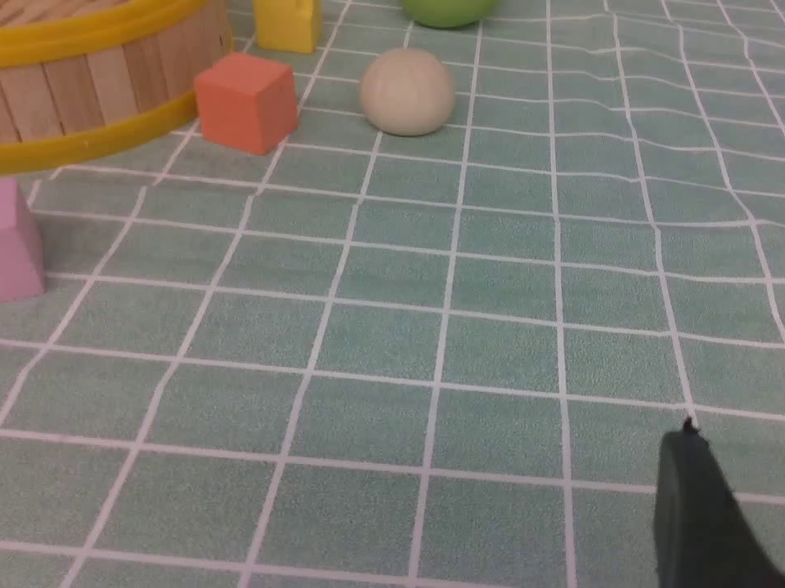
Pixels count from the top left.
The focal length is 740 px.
Does the orange foam cube located at x=247, y=100 fit in 10 cm of space side to side?
Answer:
Yes.
depth from camera for the orange foam cube located at x=247, y=100
Answer:
About 37.5 cm.
